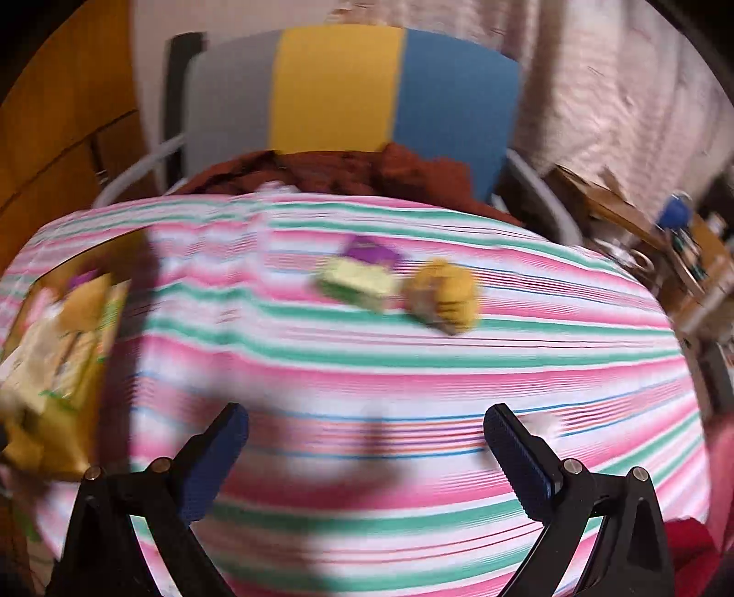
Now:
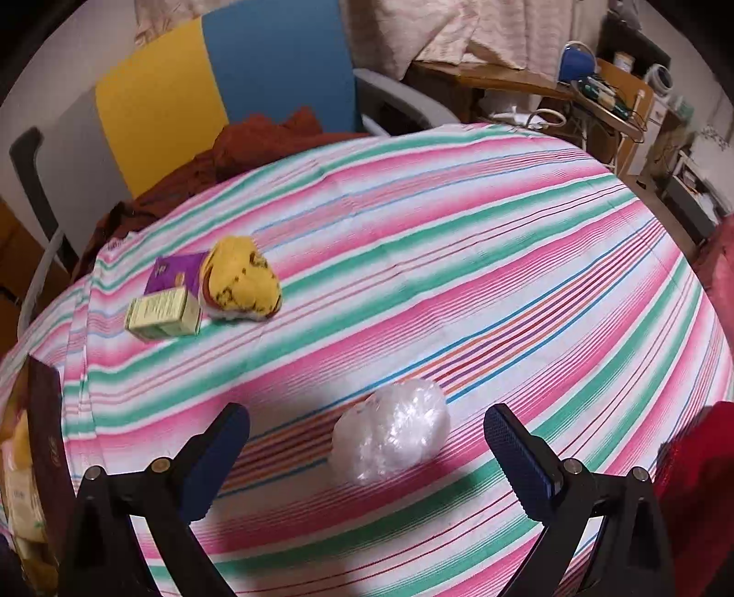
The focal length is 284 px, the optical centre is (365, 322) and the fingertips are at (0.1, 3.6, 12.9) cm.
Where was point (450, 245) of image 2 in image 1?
[571, 341]
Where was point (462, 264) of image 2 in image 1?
[574, 357]
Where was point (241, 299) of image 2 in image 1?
[461, 314]
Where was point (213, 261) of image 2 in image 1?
[446, 274]
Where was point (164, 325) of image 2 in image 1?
[365, 295]
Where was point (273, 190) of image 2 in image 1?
[459, 235]
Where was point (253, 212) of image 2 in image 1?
[441, 243]
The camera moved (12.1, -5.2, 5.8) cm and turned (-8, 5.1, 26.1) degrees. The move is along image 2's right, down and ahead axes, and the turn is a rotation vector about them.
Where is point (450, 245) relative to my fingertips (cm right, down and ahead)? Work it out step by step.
In image 1: (571, 341)
Lens distortion: too large to triangulate
Estimated depth ≈ 22.3 cm
Right of the camera ≈ 7.1 cm
Down from the camera ≈ -6.4 cm
Offset = (right, down, depth) - fingertips = (7.1, -6.4, 22.3) - (0.1, 3.6, 12.9) = (7.0, -10.0, 9.4) cm
Would closing now pinch that exact spot? no
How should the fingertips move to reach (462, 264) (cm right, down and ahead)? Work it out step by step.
In image 1: (574, 357)
Lens distortion: too large to triangulate
Estimated depth ≈ 21.3 cm
Right of the camera ≈ 7.7 cm
Down from the camera ≈ -4.6 cm
Offset = (right, down, depth) - fingertips = (7.7, -4.6, 21.3) - (0.1, 3.6, 12.9) = (7.6, -8.2, 8.4) cm
Would closing now pinch that exact spot? no
